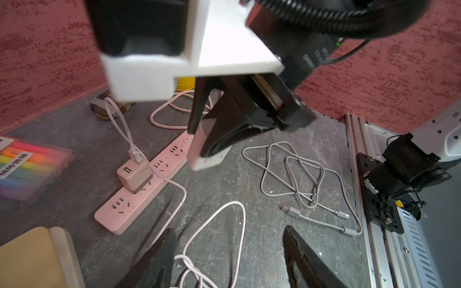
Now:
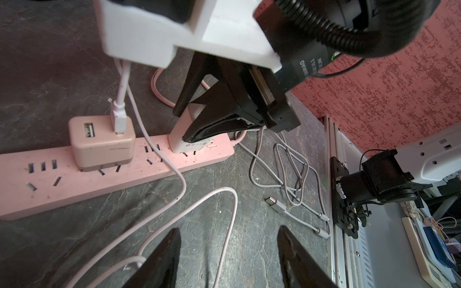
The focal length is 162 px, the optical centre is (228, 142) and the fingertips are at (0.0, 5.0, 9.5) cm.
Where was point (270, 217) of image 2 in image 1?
[288, 223]
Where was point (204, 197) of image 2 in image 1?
[216, 211]
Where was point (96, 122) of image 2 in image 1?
[127, 165]
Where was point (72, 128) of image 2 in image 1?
[119, 173]
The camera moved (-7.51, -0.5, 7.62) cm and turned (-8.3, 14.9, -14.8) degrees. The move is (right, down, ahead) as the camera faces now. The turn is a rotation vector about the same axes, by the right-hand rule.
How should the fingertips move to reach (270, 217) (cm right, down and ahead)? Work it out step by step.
Same point in image 1: (288, 223)
Lens distortion: small
Corrected for the turn = (288, 223) rotated by (8.3, -14.9, 14.8) degrees = (224, 199)
Disparity in x = 224 − 270 = -46 px
Pixels from centre = 224 − 228 = -4 px
Depth = (focal length × move right − pixels from centre × move ahead) / disparity = (162 × (-7.51) − (-4) × 7.62) / (-46) = (-1216.62 − (-30.48)) / (-46) = -1186.14 / (-46) = 25.8 cm
Right of the camera ≈ 6.7 cm
Down from the camera ≈ 11.2 cm
From the fingertips = (right, down, depth) − fingertips = (6.7, 11.2, 25.8) − (0.0, 5.0, 9.5) = (6.7, 6.2, 16.3) cm
Is that point where the fingertips would close? no
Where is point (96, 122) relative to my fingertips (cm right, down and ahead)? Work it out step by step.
Same point in image 1: (127, 165)
Lens distortion: small, but non-square pixels can throw off triangulation
Depth ≈ 12.4 cm
Right of the camera ≈ -10.2 cm
Down from the camera ≈ -1.4 cm
From the fingertips = (right, down, depth) − fingertips = (-10.2, -1.4, 12.4) − (0.0, 5.0, 9.5) = (-10.2, -6.4, 2.9) cm
Is that point where the fingertips would close? no
